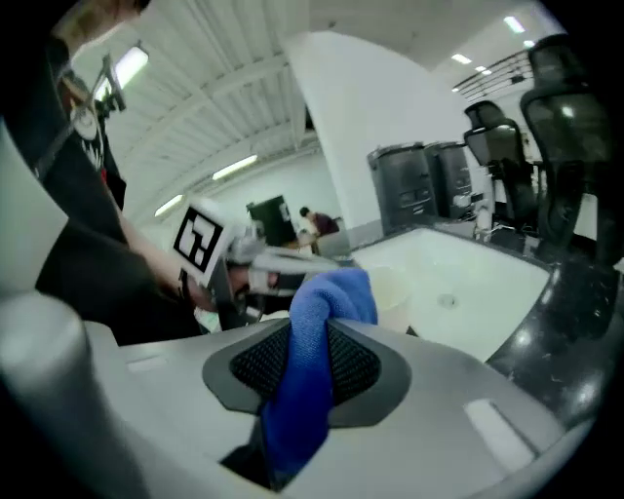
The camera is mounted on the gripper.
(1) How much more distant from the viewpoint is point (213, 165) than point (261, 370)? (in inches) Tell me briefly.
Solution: 101 in farther.
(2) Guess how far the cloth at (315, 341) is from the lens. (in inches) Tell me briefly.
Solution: 4 in.
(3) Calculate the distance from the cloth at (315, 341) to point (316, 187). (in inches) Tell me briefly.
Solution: ~162 in
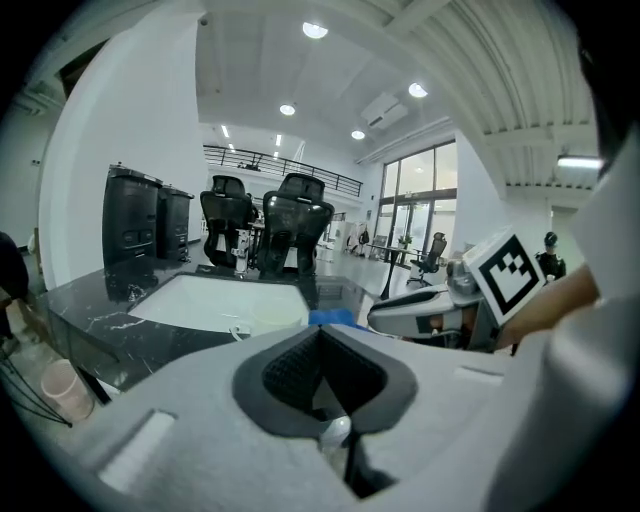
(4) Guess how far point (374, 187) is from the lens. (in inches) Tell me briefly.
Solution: 227 in.
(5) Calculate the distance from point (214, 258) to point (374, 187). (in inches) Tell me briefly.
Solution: ~245 in
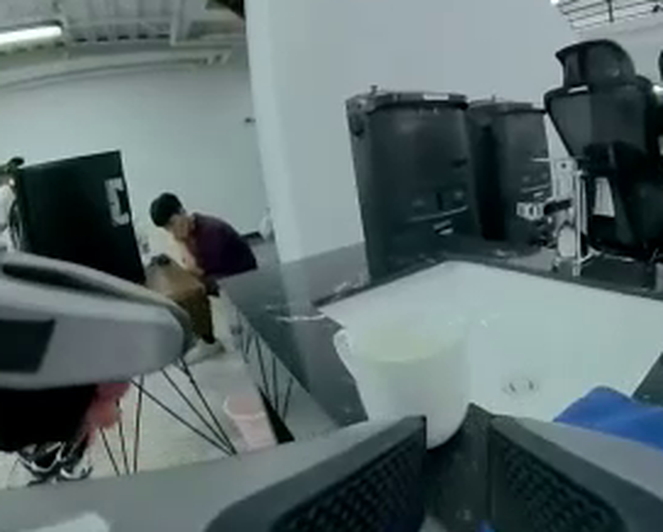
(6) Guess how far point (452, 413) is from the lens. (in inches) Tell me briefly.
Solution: 9 in.
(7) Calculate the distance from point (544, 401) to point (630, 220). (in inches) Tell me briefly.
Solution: ~40 in
